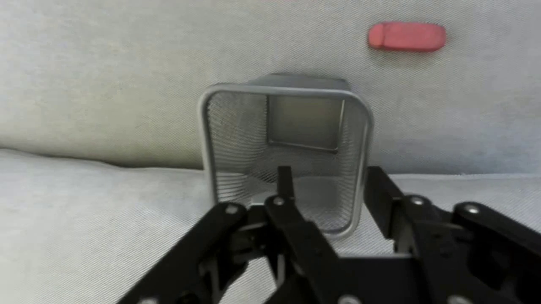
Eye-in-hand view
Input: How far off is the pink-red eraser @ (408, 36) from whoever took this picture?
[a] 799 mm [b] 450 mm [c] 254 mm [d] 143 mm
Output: c
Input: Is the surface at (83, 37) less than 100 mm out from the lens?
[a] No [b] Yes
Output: a
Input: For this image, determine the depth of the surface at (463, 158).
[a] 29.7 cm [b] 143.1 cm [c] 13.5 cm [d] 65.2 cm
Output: a
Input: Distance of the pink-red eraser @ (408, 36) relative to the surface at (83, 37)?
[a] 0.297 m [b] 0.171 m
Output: a
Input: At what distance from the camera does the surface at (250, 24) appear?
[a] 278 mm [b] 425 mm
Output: a
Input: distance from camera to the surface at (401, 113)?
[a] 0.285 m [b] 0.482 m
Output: a
